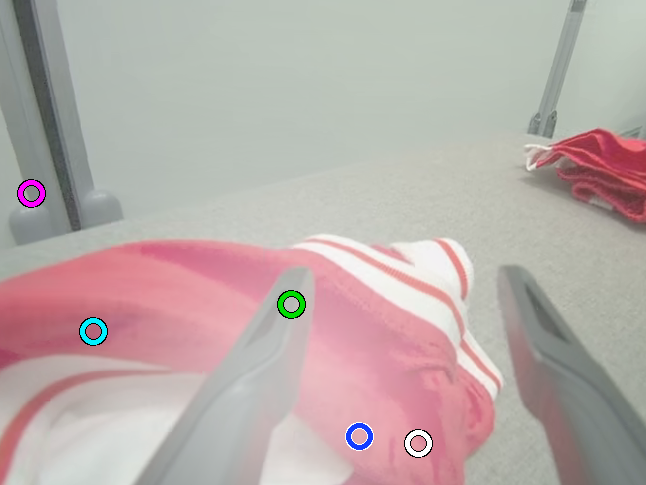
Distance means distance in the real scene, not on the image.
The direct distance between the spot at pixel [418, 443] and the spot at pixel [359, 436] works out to 16 millimetres.
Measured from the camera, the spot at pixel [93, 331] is 121 millimetres away.
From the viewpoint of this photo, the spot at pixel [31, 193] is 587 millimetres away.
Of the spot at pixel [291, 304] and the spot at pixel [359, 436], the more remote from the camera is the spot at pixel [359, 436].
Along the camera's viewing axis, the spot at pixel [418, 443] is 122 millimetres out.
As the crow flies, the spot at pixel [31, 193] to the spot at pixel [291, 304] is 589 millimetres.
